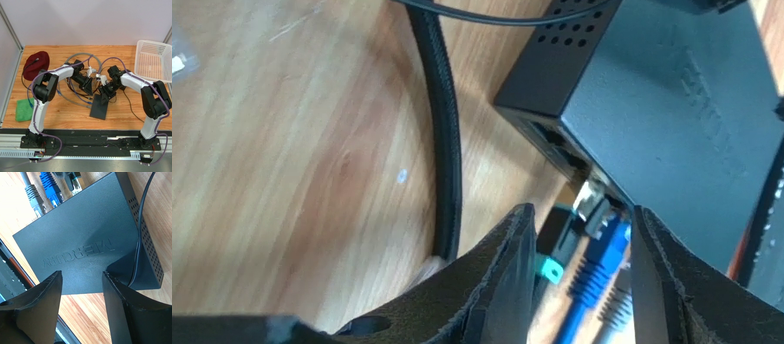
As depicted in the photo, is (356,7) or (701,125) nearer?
(356,7)

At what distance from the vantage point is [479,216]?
168 mm

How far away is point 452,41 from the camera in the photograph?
0.147m

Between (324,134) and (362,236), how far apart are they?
2.8 cm

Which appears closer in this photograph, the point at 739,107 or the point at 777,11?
the point at 739,107

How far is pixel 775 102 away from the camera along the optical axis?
0.803 ft

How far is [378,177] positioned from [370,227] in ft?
0.041

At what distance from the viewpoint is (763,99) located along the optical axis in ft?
0.769

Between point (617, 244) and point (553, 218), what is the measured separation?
0.034m

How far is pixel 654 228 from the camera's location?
0.396 ft

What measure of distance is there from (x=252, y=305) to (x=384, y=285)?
3.2 cm

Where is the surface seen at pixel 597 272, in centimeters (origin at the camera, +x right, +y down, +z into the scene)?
(4.1, 3.4, 18.9)

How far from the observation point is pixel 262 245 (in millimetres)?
128

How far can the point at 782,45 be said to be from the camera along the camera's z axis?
304 millimetres

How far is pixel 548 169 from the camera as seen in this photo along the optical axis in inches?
7.25

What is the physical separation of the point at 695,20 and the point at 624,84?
4.5 cm

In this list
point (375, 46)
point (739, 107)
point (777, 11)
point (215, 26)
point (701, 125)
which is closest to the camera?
point (215, 26)

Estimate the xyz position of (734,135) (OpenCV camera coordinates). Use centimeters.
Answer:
(10.7, -1.5, 22.1)

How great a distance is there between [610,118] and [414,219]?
60 mm

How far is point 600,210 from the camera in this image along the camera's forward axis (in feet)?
0.558

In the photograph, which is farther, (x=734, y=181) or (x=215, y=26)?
(x=734, y=181)

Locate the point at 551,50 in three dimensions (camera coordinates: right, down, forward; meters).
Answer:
(0.021, -0.034, 0.155)

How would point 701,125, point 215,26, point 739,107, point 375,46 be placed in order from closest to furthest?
point 215,26
point 375,46
point 701,125
point 739,107
